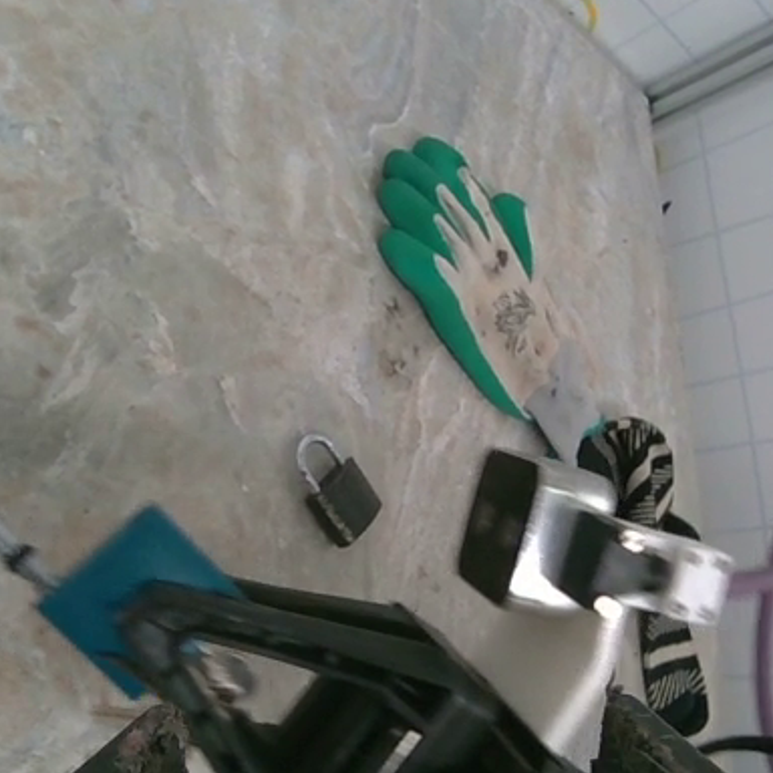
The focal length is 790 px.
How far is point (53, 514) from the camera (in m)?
0.270
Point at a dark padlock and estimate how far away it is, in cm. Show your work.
Location: (345, 506)
Opposite edges: (302, 438), (363, 533)
Size in pixels = √((363 - 302)² + (533 - 438)²) = 113 px
True size ≈ 5.1 cm
Depth = focal length · true size / size in pixels = 790 · 5.1 / 113 = 35.7 cm
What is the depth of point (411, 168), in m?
0.421
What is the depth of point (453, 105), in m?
0.498
